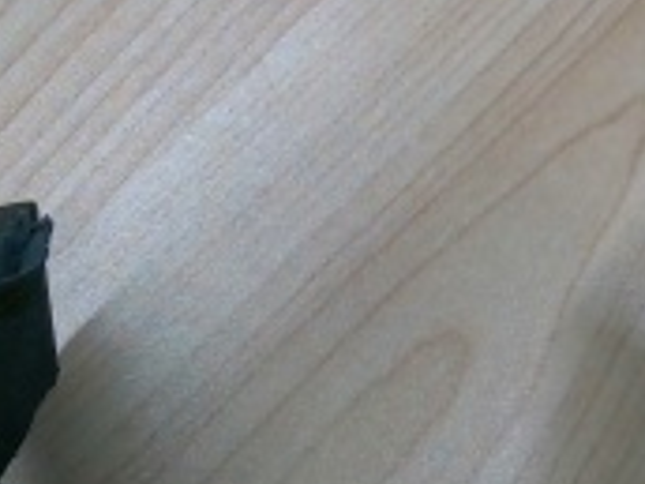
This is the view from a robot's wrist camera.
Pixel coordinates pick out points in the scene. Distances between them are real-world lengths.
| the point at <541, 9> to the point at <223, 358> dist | 2.9 inches |
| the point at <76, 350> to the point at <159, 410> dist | 0.5 inches |
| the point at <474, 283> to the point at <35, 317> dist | 2.2 inches |
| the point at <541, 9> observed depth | 5.0 inches |
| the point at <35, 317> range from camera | 3.3 inches |
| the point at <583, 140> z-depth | 4.6 inches |
